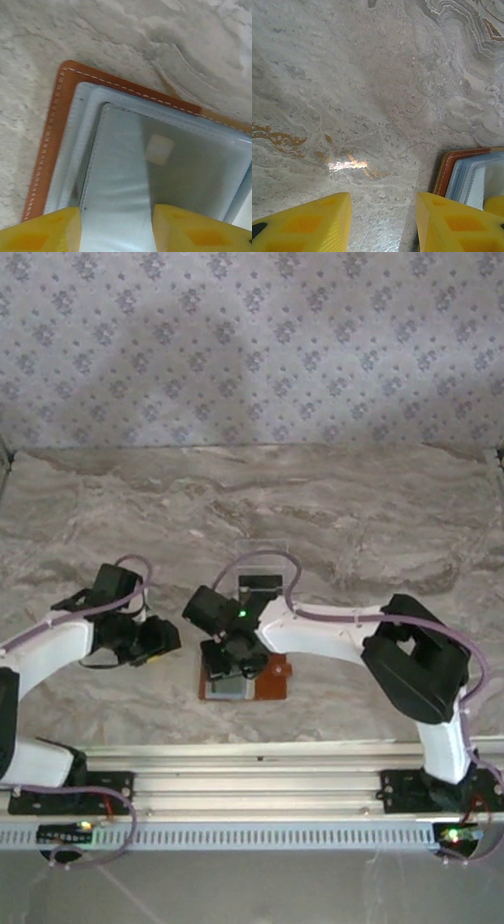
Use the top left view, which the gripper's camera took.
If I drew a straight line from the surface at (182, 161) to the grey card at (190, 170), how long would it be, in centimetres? 0.5 centimetres.
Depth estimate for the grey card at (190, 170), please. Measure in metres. 0.092 metres.
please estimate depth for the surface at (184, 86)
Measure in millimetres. 91 millimetres.
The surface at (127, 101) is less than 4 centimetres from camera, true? No.
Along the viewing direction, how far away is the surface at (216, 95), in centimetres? 9.0 centimetres.
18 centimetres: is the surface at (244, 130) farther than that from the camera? No.
